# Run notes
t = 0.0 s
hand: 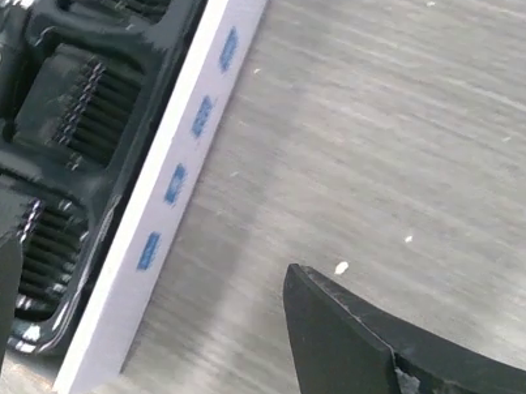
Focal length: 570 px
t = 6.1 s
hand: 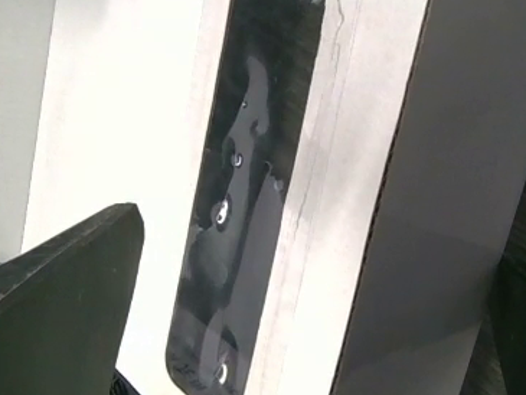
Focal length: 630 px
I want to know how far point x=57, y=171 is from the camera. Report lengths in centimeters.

~30.8 cm.

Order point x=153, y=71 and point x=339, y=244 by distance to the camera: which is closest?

Point x=339, y=244.

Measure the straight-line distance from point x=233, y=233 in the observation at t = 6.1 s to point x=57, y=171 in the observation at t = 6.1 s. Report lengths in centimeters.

~14.1 cm.

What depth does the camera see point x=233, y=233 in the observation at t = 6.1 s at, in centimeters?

~20.2 cm.

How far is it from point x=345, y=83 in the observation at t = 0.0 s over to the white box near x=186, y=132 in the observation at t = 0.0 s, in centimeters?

~8.3 cm.

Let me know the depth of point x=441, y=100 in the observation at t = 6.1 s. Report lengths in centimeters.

~13.6 cm.

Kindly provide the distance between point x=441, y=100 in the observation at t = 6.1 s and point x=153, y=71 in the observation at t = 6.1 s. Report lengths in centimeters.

~13.8 cm.

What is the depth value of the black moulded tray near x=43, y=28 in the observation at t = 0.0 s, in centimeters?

~22.3 cm.

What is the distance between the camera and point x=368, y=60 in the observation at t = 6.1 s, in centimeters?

~14.7 cm.

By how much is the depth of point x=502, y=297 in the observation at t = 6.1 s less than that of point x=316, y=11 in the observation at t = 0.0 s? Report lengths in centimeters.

13.1 cm.

